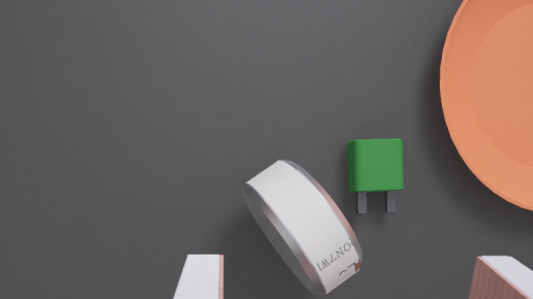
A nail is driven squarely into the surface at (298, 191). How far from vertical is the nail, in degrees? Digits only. 37
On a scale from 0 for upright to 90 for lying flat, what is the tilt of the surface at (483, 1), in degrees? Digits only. 65
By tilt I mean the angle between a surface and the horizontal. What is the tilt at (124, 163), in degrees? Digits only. 0
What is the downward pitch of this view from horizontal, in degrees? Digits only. 78
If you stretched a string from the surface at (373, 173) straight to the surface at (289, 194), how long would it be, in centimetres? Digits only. 9.4
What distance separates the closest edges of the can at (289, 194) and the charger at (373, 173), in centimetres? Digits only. 2.8
